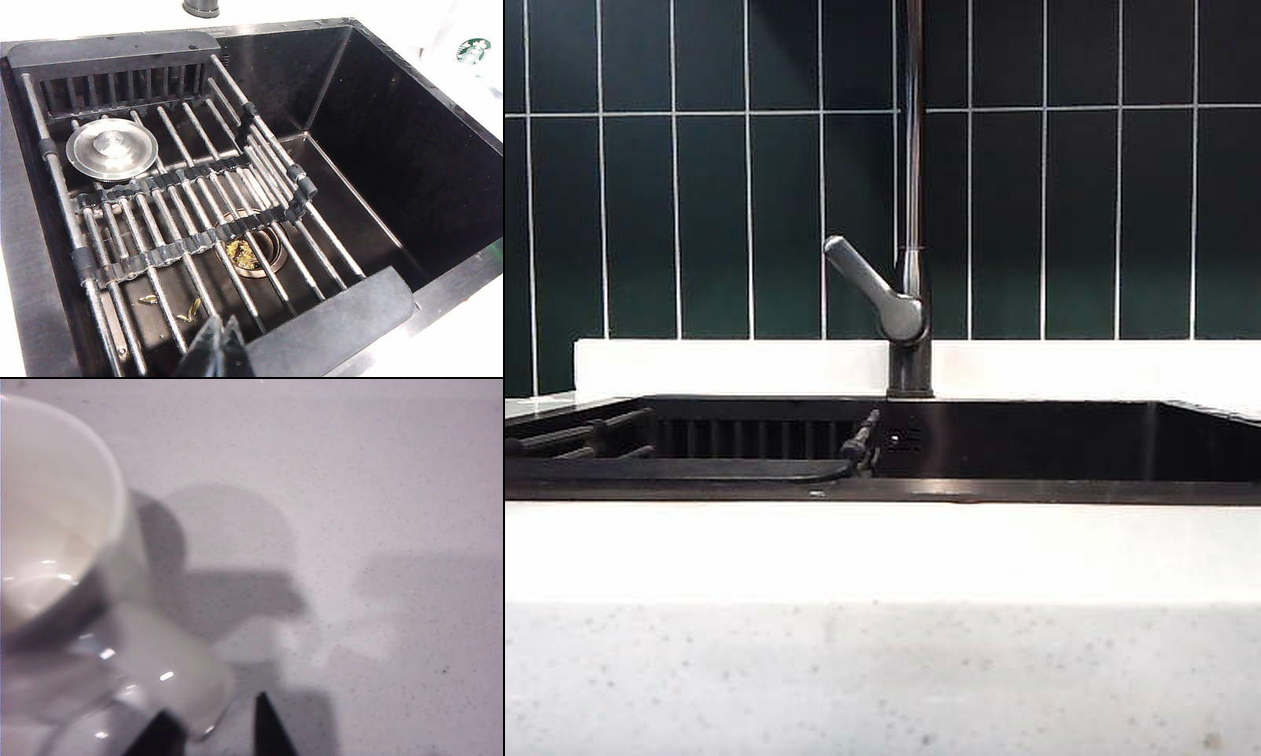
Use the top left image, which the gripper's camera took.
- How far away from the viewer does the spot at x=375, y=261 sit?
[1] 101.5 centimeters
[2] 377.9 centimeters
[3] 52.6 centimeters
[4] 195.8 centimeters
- [3]
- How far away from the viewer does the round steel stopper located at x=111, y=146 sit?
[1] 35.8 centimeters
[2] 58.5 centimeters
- [1]
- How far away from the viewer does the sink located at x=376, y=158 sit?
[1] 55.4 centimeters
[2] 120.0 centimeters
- [1]
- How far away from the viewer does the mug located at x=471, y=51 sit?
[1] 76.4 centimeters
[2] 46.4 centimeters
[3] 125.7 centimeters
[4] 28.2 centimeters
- [2]
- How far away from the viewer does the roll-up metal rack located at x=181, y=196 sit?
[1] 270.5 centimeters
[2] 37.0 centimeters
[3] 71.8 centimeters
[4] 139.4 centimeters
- [2]
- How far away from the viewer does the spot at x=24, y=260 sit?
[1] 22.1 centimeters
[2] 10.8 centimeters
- [1]
